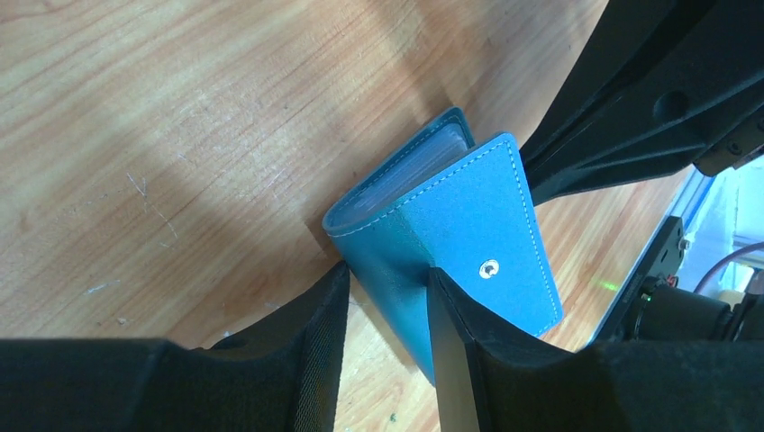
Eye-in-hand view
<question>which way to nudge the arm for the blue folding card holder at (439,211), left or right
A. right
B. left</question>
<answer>A. right</answer>
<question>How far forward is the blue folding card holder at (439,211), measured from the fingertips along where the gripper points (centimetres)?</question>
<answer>1.0 centimetres.</answer>
